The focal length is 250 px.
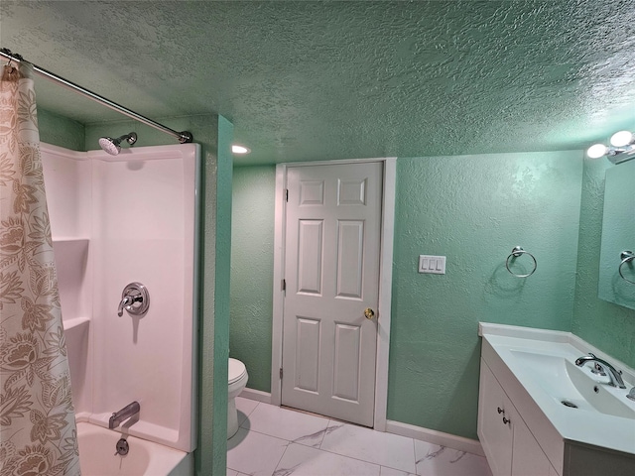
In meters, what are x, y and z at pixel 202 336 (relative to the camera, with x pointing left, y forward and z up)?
(0.53, 1.16, -0.46)

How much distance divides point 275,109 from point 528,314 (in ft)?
6.28

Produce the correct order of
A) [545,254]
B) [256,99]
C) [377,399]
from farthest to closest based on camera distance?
[377,399] → [545,254] → [256,99]

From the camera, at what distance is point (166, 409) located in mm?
1189

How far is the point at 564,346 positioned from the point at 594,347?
0.16 meters

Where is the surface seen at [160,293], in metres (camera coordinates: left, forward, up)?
(0.74, 1.18, -0.26)

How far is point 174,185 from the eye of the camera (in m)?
1.16

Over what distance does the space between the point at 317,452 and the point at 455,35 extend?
2238 mm

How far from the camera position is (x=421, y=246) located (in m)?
1.77

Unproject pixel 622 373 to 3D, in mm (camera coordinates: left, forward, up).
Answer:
(-1377, 1135, -611)

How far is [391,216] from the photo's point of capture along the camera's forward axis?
1.79 m

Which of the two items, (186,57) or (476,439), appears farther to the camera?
(476,439)

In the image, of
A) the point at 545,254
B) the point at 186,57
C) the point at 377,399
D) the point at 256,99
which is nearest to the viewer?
the point at 186,57

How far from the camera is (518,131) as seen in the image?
4.21 ft

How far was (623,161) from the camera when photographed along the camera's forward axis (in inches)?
47.9

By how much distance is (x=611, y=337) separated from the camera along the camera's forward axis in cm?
124

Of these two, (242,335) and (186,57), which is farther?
(242,335)

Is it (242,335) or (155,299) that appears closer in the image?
(155,299)

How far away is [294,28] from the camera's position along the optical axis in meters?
0.65

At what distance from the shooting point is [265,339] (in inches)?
83.7

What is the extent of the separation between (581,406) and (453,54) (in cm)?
156

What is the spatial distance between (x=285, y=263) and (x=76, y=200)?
1301mm

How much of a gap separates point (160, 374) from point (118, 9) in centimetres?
136
